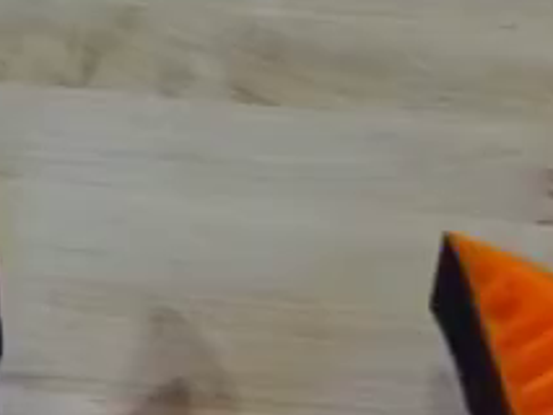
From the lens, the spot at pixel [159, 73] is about four hundred thirty-one millimetres away.
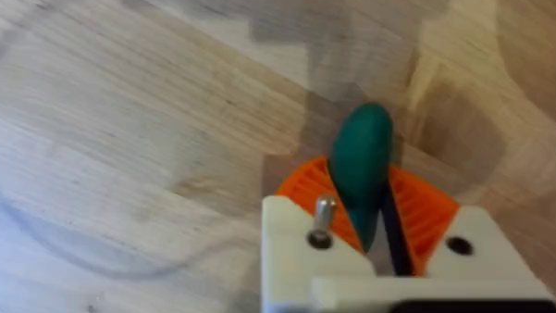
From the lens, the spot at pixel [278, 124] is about one hundred ninety millimetres away.
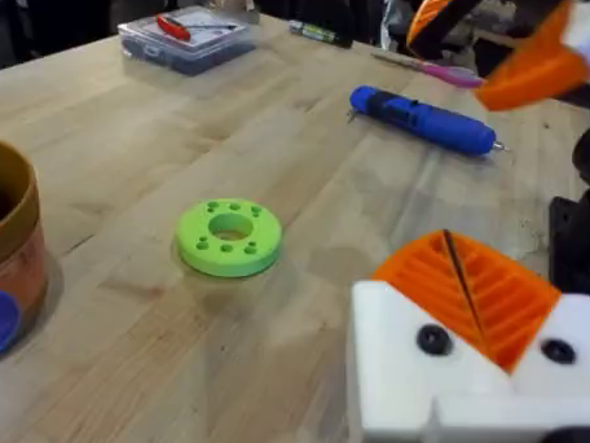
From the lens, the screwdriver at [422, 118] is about six hundred sixteen millimetres away.
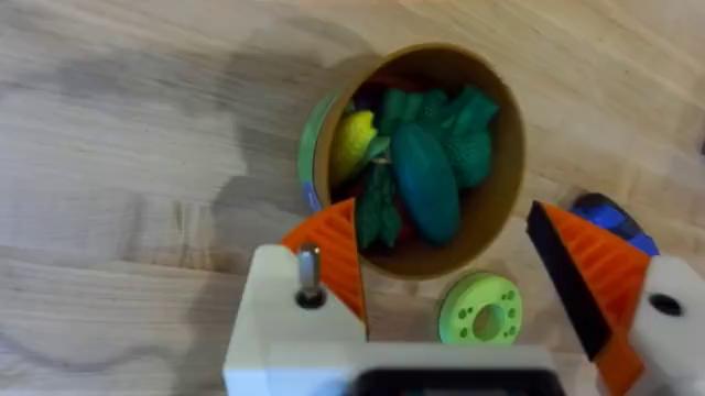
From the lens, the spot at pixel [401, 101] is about two hundred forty-four millimetres away.
